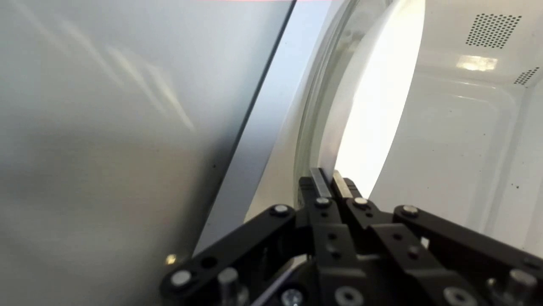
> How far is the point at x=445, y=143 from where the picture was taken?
It's about 16.0 inches away.
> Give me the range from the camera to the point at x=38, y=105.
The depth is 4.3 inches.
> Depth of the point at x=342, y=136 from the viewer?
Its depth is about 6.4 inches.
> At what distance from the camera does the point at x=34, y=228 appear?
It's 4.8 inches away.
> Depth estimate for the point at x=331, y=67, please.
The point at x=331, y=67 sits about 8.7 inches away.
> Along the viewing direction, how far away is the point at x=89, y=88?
I'd estimate 4.9 inches.
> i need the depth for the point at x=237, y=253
I'd estimate 3.7 inches.
